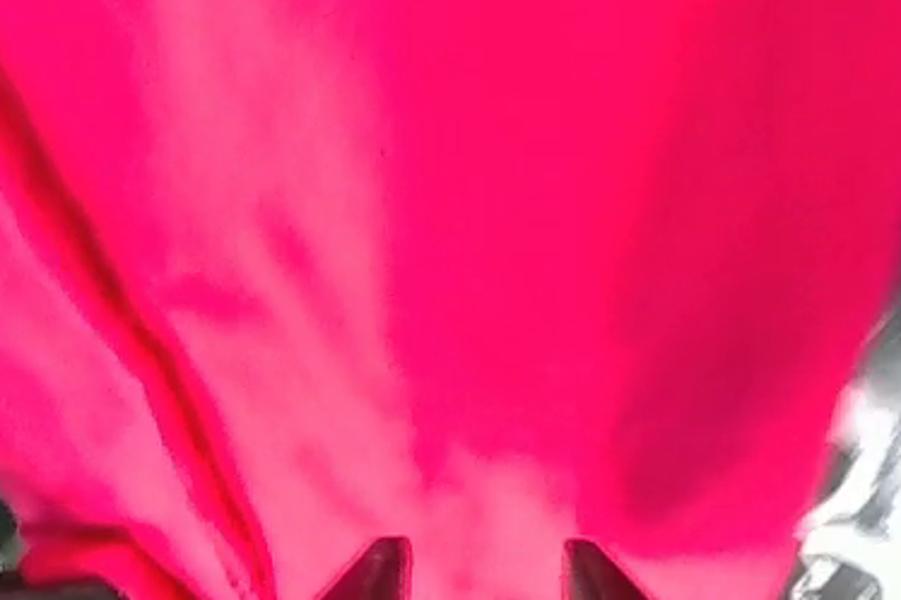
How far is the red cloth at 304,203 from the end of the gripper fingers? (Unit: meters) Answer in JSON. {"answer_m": 0.060}
